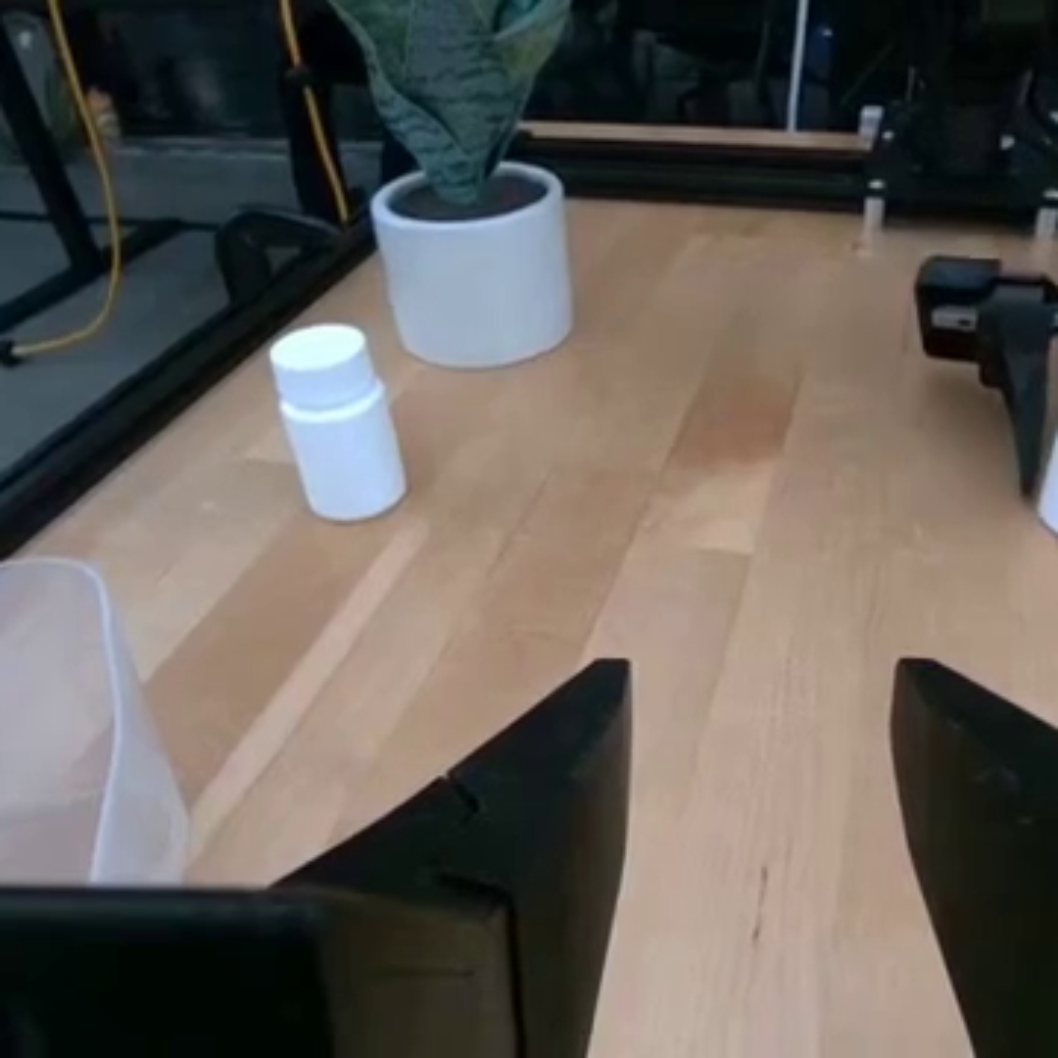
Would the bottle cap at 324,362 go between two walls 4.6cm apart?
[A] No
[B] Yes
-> B
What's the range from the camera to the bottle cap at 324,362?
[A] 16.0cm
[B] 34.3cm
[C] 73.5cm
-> B
